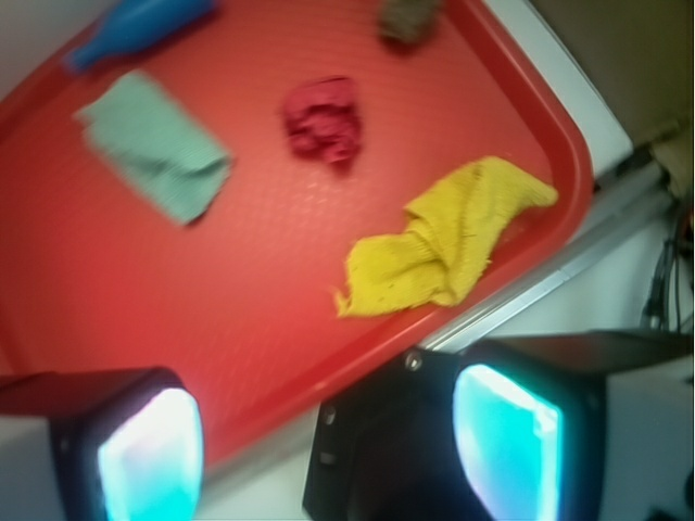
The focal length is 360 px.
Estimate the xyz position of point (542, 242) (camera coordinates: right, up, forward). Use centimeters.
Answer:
(12.4, 1.3, 20.4)

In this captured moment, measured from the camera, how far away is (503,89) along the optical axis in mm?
225

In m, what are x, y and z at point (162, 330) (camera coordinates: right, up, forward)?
(-0.113, -0.044, 0.237)

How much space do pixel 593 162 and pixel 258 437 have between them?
28.1 cm

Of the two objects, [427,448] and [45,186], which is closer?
[427,448]

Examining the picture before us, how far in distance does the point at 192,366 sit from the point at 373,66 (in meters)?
0.23

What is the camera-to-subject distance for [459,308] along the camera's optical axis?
0.21 meters

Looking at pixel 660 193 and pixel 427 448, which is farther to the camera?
pixel 660 193

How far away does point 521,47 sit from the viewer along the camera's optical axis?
23.0cm

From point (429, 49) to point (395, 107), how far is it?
0.05 m

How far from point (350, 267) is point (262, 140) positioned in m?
0.10

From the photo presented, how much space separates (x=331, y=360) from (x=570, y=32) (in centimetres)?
26.7

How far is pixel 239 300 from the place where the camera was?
0.23 metres

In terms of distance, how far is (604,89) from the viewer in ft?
0.73

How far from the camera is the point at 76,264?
0.798ft

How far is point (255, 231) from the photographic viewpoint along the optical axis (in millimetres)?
233

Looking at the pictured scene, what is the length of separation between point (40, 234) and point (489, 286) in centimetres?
30.7

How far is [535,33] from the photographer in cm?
23.0

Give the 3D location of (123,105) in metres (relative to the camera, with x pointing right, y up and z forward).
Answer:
(-0.137, 0.106, 0.227)

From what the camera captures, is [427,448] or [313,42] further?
[313,42]

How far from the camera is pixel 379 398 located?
20.8cm
